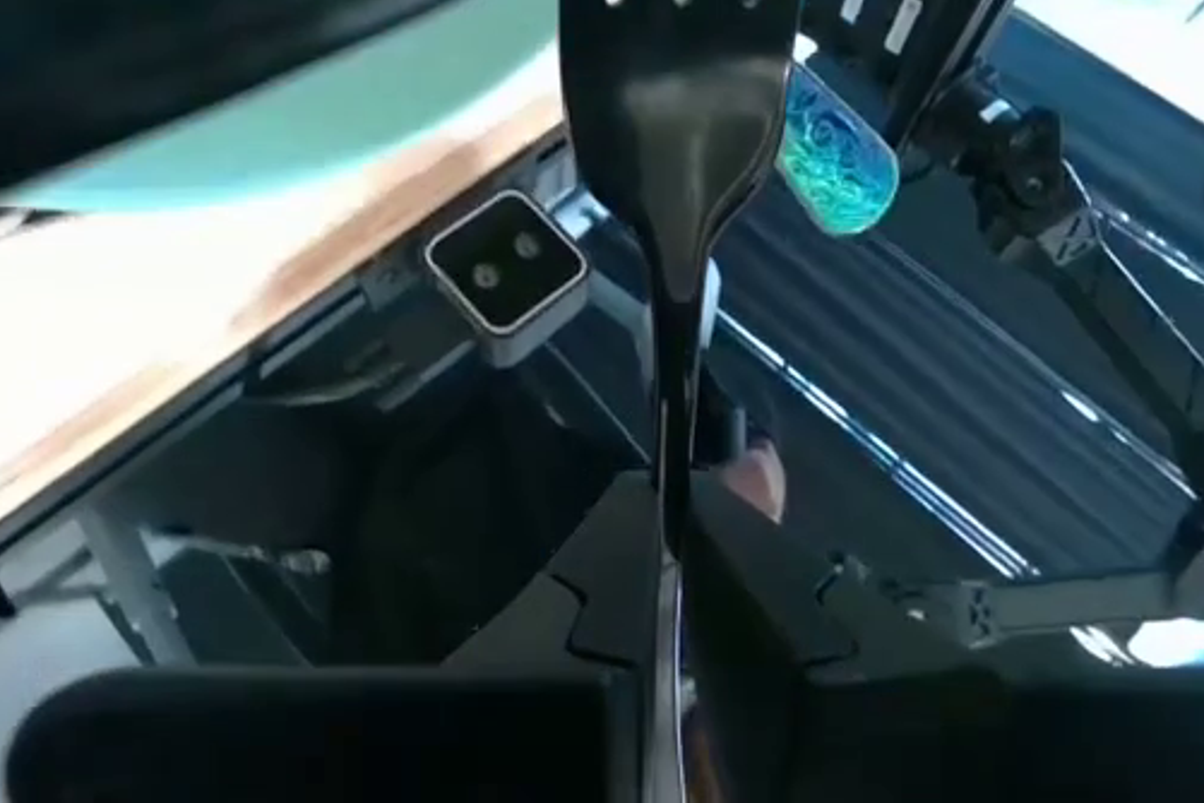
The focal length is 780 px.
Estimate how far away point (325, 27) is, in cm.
18.9
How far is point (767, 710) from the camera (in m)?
0.066
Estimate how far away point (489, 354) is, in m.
0.271
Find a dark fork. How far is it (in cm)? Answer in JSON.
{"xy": [676, 70], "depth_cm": 8.6}
